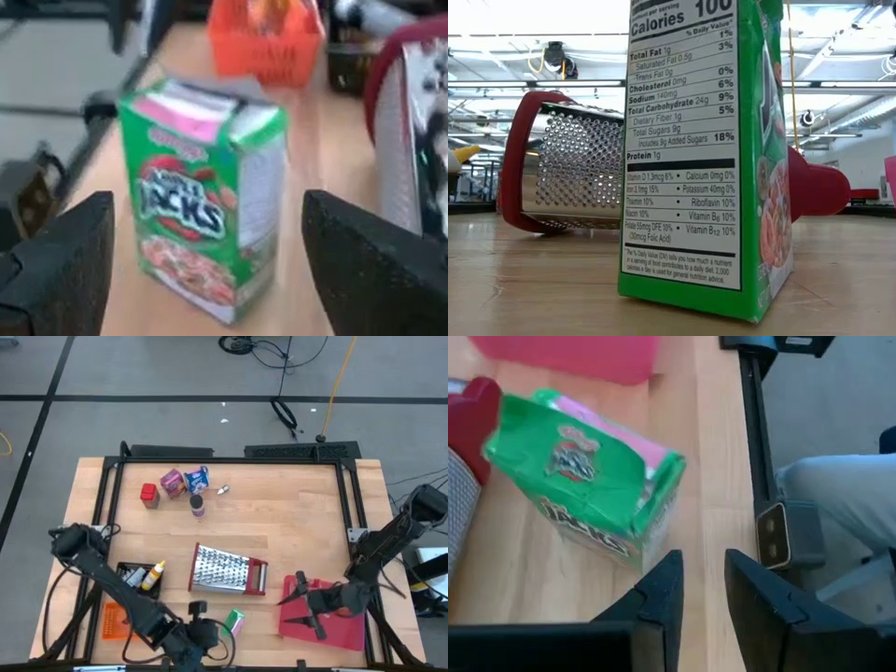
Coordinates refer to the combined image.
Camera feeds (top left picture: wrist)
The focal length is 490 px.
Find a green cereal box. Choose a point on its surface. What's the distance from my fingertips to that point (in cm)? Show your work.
Where the fingertips would meet: pixel (207, 210), depth: about 10.9 cm
Green cereal box: pixel (206, 192), depth: about 23.3 cm
Forward = object depth - fingertip depth = 23.3 - 10.9 = 12.4 cm
Right of the fingertips: about 1.2 cm
Down from the fingertips: about 1.3 cm
Straight-line distance = sqrt(forward^2 + right^2 + down^2) = sqrt(12.4^2 + 1.2^2 + 1.3^2) = 12.5 cm
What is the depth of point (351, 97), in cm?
48.3
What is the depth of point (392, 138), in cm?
29.3
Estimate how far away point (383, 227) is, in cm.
8.3
